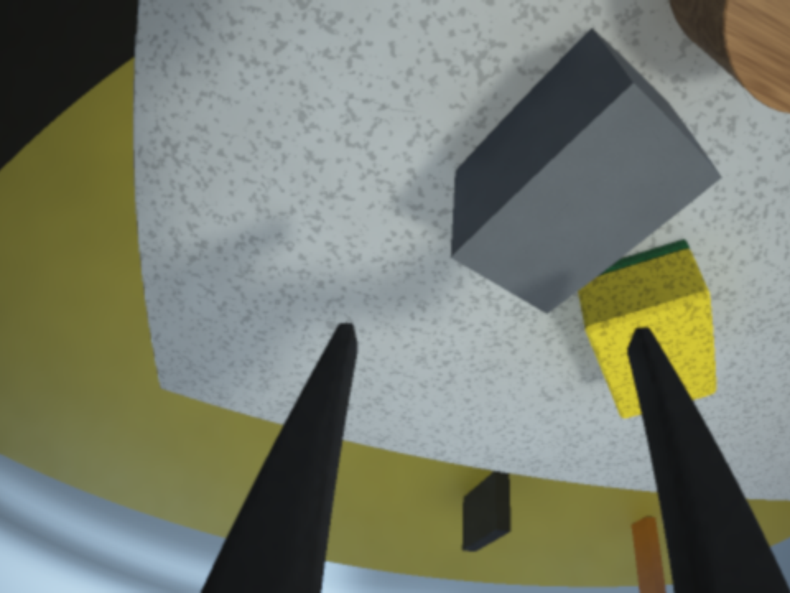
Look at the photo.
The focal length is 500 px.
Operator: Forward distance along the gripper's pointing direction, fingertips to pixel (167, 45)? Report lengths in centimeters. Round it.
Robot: 9
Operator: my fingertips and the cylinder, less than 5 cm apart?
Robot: no
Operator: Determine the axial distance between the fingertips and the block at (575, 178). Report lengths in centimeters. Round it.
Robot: 3
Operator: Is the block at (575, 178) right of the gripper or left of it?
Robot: right
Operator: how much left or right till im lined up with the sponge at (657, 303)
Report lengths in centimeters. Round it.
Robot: 7 right
